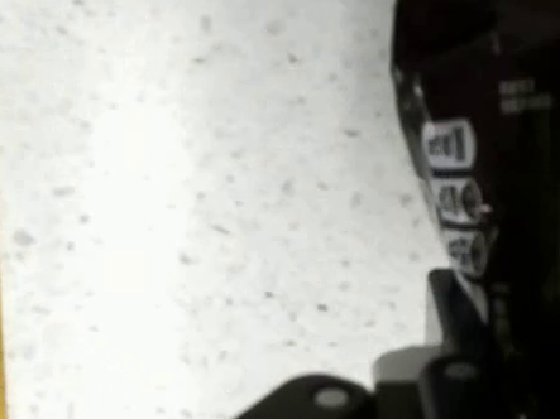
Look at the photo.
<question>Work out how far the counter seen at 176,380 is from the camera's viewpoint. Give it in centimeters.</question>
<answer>21.2</answer>
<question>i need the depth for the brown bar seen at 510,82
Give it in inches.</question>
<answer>5.2</answer>
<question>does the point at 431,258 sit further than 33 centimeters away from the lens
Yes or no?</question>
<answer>No.</answer>
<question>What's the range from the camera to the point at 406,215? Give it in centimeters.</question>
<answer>18.9</answer>
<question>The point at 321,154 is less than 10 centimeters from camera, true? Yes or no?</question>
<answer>No.</answer>
